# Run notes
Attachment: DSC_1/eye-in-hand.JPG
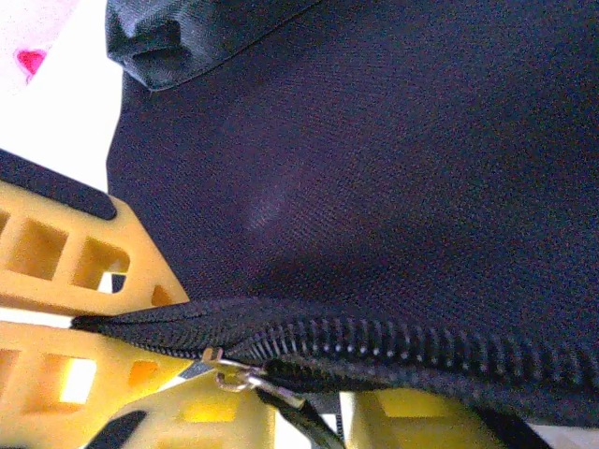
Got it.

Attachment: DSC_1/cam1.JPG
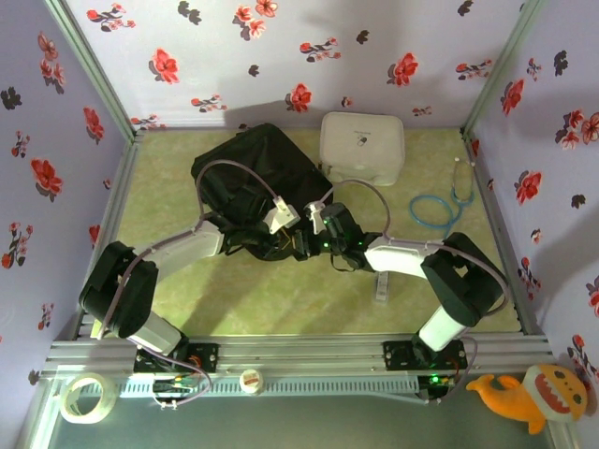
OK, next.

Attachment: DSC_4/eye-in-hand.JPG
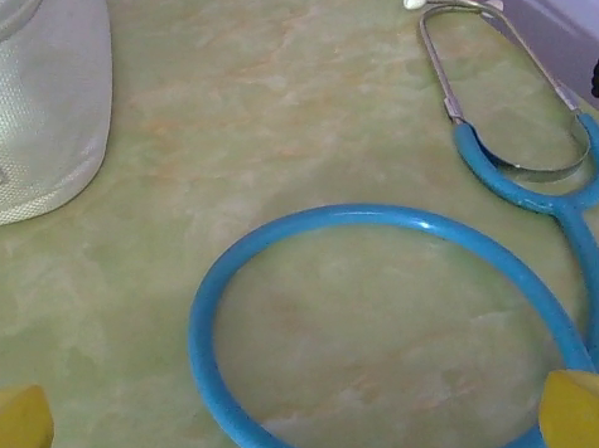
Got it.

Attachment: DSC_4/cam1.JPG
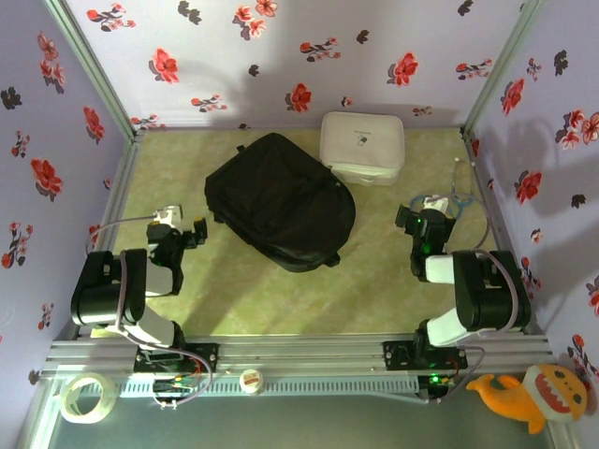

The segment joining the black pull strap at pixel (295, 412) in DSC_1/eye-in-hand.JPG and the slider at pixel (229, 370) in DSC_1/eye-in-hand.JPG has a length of 16 mm.
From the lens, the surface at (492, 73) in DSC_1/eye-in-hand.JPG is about 119 mm away.
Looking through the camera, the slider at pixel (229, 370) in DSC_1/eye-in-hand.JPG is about 72 mm away.
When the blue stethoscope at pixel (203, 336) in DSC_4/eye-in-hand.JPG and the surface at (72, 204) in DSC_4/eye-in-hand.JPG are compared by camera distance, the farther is the surface at (72, 204) in DSC_4/eye-in-hand.JPG.
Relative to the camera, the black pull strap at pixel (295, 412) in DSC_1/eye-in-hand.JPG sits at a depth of 73 mm.
